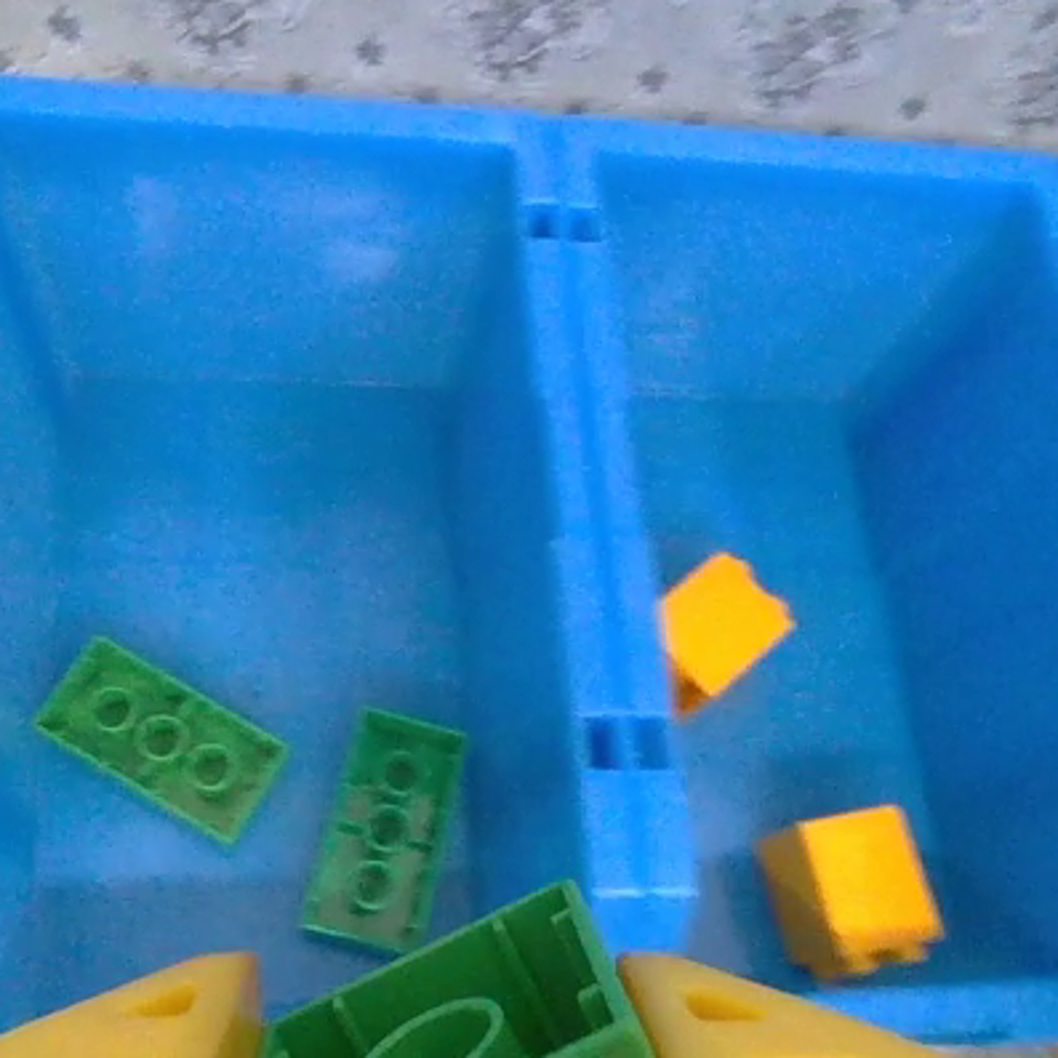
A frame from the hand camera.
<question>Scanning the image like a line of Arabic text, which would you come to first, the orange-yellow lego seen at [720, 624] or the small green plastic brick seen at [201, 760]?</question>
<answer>the orange-yellow lego</answer>
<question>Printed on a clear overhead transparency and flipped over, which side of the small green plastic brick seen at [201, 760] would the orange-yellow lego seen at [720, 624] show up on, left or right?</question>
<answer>left</answer>
